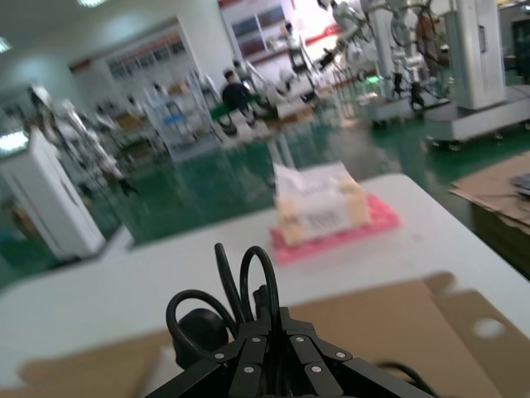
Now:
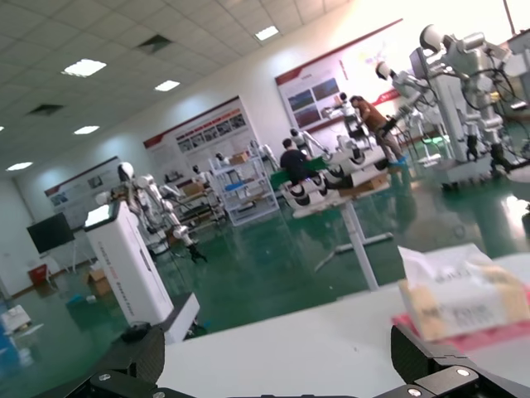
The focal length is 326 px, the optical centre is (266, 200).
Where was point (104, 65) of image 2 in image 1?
out of view
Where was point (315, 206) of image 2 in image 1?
[242, 138]
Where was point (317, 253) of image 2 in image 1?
[255, 187]
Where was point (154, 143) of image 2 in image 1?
[81, 67]
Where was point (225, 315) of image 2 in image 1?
hidden
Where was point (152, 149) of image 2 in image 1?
[80, 75]
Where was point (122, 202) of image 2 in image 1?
[38, 132]
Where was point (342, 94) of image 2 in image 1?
[288, 25]
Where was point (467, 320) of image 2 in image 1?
[320, 225]
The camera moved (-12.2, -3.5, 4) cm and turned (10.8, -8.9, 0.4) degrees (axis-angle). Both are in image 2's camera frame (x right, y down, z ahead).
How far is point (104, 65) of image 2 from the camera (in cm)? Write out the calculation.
Same point in image 1: out of view, so can't triangulate
Estimated depth ~ 507.9 cm
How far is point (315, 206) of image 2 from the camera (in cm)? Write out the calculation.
Same point in image 1: (242, 138)
Lens distortion: small
With the camera's turn undone = (242, 138) rotated by (-10.8, 8.9, -0.4) degrees = (293, 200)
Parallax in x = 293 - 315 = -22 px
Pixels from centre = 293 - 266 = 27 px
Depth = (focal length * move right - pixels from centre * move ahead) / parallax = (326 * (-12.2) - 27 * 4) / (-22) = (-3977.2 - 108) / (-22) = -4085.2 / (-22) = 185.7 cm
